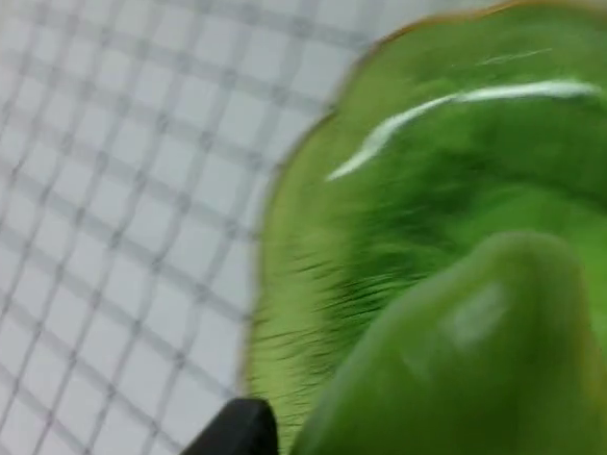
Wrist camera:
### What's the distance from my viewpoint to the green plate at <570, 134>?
14.6 inches.

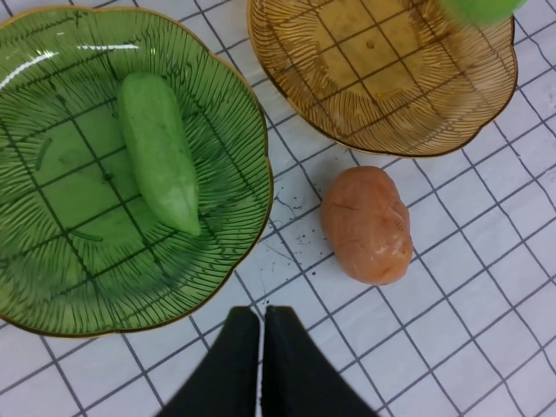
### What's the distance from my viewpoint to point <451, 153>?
19.1 inches.

